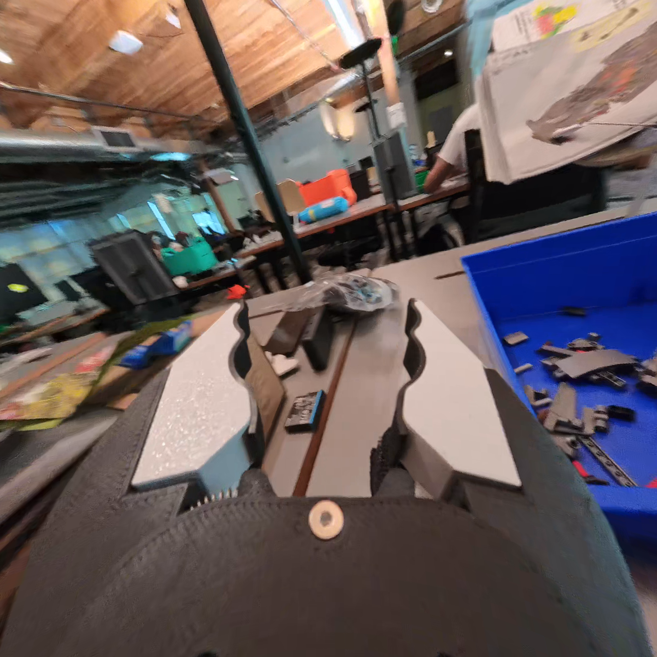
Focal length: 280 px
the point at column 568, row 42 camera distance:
37.0 cm
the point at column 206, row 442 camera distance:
6.6 cm
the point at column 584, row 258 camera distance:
32.9 cm
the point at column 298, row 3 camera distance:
367.8 cm
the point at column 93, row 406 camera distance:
19.4 cm
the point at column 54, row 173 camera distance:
453.7 cm
